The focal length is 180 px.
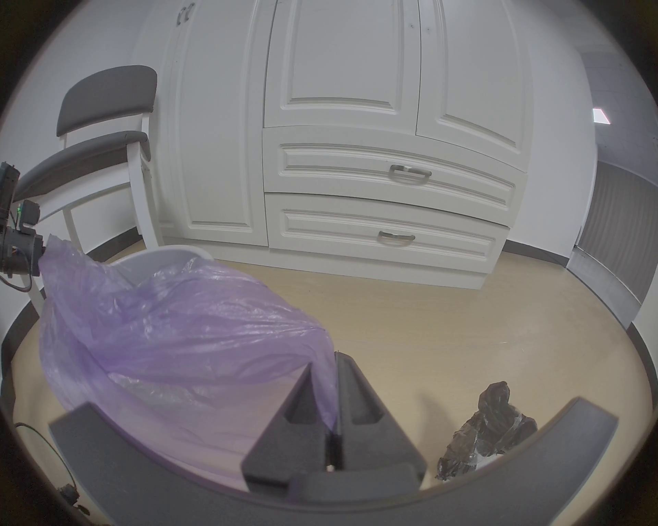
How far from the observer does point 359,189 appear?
0.446 meters

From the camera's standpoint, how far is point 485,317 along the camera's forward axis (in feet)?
1.427

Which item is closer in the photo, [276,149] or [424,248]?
[276,149]

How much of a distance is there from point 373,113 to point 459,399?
65.5cm

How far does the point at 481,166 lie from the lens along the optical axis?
35.5 centimetres

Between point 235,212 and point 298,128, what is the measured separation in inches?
12.62

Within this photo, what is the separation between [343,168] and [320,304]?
366 mm

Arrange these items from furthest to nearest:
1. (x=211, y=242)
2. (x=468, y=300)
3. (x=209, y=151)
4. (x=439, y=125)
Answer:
1. (x=211, y=242)
2. (x=468, y=300)
3. (x=209, y=151)
4. (x=439, y=125)

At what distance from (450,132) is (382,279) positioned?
19.12 inches

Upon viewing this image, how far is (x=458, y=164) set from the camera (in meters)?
0.367

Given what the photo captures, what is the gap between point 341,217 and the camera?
49.7 cm

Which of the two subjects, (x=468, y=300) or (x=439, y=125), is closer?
(x=439, y=125)

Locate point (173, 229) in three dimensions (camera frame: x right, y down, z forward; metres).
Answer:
(-0.657, -0.142, 0.593)

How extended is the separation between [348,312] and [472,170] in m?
0.516

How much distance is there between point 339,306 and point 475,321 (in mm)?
420

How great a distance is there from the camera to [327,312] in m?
0.453

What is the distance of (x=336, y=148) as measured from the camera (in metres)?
0.402

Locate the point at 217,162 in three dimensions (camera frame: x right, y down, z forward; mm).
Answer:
(-345, -313, 448)

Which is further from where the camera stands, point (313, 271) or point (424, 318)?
point (313, 271)

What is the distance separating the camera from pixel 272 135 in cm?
39.8

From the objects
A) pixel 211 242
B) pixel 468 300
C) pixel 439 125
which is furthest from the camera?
pixel 211 242

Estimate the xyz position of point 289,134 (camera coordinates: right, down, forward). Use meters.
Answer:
(-0.102, -0.334, 0.394)

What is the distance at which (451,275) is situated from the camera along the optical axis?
21.38 inches
